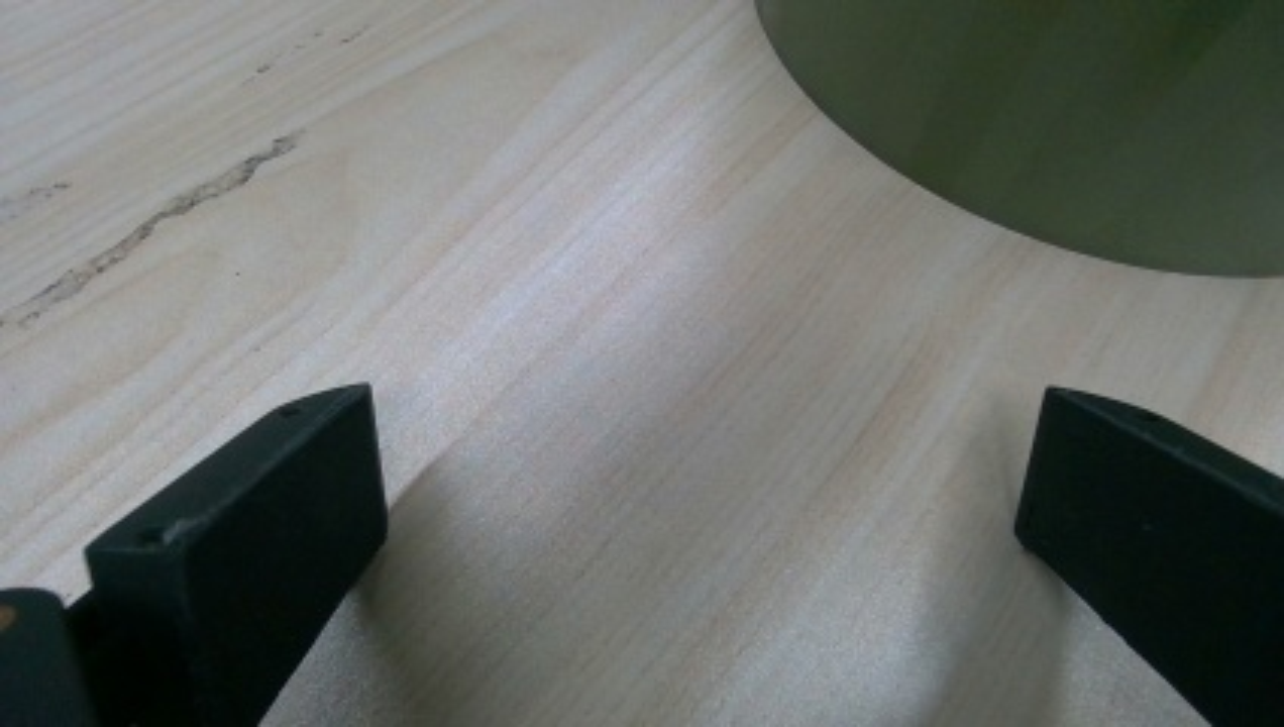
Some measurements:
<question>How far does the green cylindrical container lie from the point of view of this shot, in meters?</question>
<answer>0.096 metres</answer>
